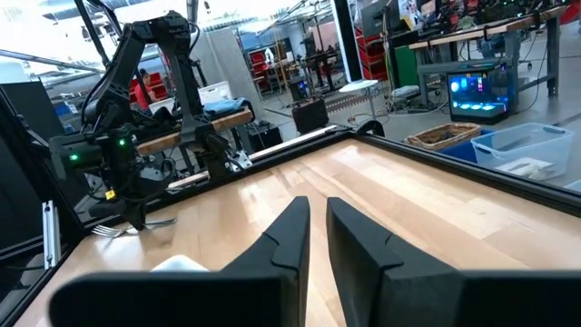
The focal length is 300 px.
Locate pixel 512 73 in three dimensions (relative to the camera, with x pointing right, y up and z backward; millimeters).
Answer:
(2074, 831, -2716)

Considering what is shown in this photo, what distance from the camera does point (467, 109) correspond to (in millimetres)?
3004

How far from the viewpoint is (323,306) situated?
299 millimetres

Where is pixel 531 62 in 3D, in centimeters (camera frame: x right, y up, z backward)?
(267.6, 110.8, -323.0)

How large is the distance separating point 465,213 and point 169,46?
0.639m

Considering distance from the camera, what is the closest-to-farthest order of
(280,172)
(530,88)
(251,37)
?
1. (280,172)
2. (530,88)
3. (251,37)

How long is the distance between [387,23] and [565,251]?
4166mm

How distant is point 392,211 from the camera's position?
42.0 centimetres

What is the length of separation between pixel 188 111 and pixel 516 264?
0.637m

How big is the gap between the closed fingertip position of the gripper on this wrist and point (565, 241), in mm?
329

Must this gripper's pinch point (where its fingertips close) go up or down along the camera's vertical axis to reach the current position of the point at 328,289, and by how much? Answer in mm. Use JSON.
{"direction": "down", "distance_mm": 119}

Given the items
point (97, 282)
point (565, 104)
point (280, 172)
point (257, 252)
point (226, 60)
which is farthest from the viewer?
point (565, 104)

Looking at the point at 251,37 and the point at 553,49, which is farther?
the point at 251,37

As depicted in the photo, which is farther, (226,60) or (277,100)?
(277,100)

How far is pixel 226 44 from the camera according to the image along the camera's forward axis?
1802 millimetres

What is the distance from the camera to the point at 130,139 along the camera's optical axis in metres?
0.552

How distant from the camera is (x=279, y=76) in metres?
4.708

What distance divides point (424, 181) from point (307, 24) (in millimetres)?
4688

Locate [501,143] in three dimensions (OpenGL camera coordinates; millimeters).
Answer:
(1493, 131, -2058)

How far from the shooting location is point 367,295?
6.8cm

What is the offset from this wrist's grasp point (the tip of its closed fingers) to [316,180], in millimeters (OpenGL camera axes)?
(43, -17, -481)

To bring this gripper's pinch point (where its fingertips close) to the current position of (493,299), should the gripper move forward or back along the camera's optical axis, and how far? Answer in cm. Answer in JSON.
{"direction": "back", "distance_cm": 7.5}

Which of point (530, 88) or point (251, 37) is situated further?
point (251, 37)

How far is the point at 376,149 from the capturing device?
2.150 feet

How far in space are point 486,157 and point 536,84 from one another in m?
1.623

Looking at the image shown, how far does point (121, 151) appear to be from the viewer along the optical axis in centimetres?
54.3

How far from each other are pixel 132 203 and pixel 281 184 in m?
0.292
